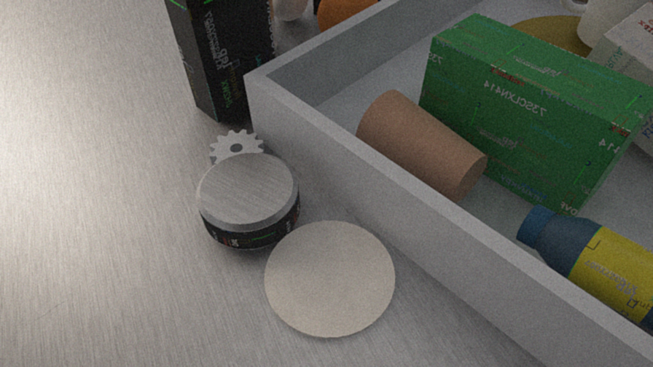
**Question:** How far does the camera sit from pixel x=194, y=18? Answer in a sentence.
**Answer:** It's about 39.1 centimetres away.

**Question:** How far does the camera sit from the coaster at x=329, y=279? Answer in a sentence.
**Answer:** It's about 35.4 centimetres away.

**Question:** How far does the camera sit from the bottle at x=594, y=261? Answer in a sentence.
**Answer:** It's about 28.4 centimetres away.

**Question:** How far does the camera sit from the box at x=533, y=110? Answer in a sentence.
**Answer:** It's about 34.8 centimetres away.

